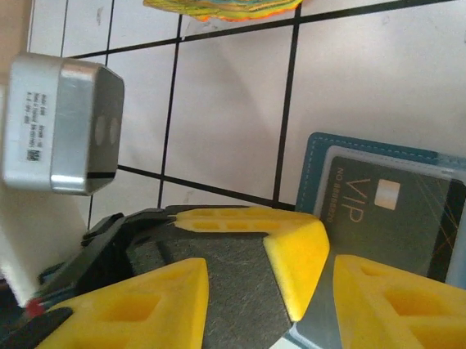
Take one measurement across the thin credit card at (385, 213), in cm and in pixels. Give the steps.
Real span ≈ 5.3 cm
Endpoints: (323, 198), (456, 232)
Span in the image = √((456 - 323)² + (232 - 198)²) = 137 px
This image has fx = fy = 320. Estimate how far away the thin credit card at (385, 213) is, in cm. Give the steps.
Depth = focal length · real span / span in the image = 320 · 5.3 / 137 = 12.4 cm
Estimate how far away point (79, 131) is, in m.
0.10
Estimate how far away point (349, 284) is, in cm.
7.7
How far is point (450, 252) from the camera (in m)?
0.12
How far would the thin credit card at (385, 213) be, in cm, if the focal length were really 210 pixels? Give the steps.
Depth = focal length · real span / span in the image = 210 · 5.3 / 137 = 8.1 cm
